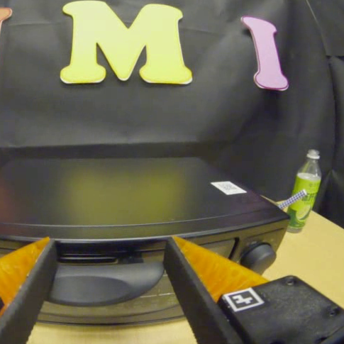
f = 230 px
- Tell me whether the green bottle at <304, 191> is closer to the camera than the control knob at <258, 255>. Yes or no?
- No
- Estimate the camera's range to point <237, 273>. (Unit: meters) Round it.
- It's about 0.11 m away.
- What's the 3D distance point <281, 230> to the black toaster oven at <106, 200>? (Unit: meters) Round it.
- Estimated: 0.17 m.
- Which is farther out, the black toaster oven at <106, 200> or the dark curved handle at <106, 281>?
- It would be the black toaster oven.
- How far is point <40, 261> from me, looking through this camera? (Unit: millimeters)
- Estimated at 102 mm.
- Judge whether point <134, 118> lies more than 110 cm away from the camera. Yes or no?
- No
